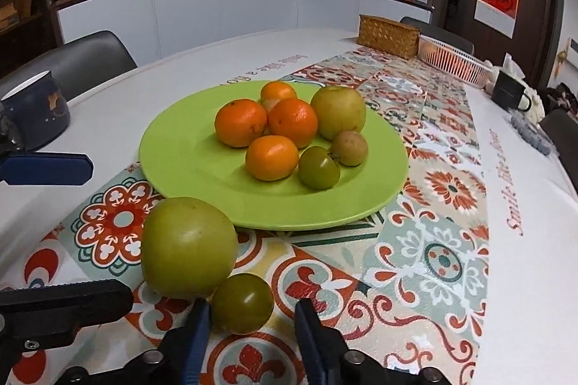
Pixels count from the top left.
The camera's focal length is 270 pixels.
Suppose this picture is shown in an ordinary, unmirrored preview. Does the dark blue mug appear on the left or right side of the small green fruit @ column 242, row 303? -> left
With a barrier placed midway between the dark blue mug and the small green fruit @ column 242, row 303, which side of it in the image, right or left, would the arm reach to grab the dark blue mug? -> left
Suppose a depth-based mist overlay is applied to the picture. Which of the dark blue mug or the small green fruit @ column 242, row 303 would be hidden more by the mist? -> the dark blue mug
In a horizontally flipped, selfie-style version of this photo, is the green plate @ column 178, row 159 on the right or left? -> right
